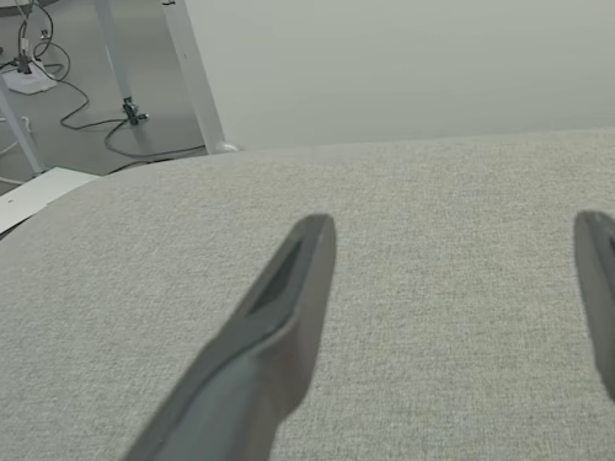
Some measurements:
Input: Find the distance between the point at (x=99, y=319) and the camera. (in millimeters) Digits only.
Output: 321
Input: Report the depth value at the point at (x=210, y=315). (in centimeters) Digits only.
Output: 30.0
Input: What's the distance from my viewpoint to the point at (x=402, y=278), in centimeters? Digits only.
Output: 29.0
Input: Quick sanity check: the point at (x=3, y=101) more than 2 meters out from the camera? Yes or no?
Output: No
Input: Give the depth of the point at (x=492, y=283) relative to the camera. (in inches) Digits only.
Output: 10.7
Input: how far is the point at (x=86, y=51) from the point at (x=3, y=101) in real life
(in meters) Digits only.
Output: 0.896
